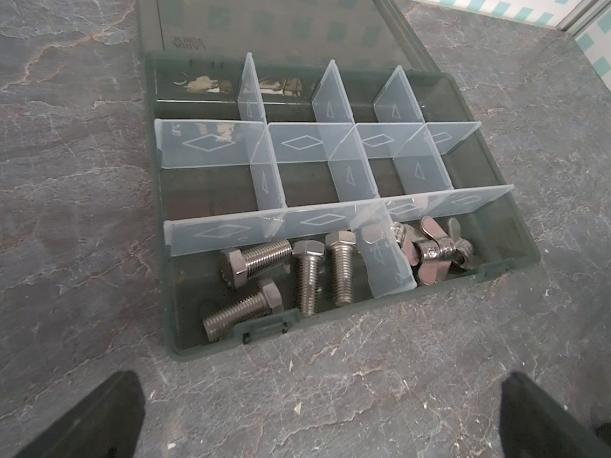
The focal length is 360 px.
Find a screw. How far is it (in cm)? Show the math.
Location: (242, 263)
Edge pixels: (221, 271), (283, 259)
Span in the image = √((283 − 221)² + (271 − 259)²) = 63 px
Actual span ≈ 4.5 cm
Depth = focal length × actual span ÷ span in the image = 360 × 4.5 ÷ 63 = 25.7 cm
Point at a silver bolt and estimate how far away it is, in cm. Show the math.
Location: (264, 302)
Edge pixels: (203, 326), (279, 292)
Span in the image = √((279 − 203)² + (326 − 292)²) = 83 px
Actual span ≈ 5.0 cm
Depth = focal length × actual span ÷ span in the image = 360 × 5.0 ÷ 83 = 21.7 cm
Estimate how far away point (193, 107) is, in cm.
30.4
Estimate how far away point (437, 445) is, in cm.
25.6
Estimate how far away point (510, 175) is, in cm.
42.4
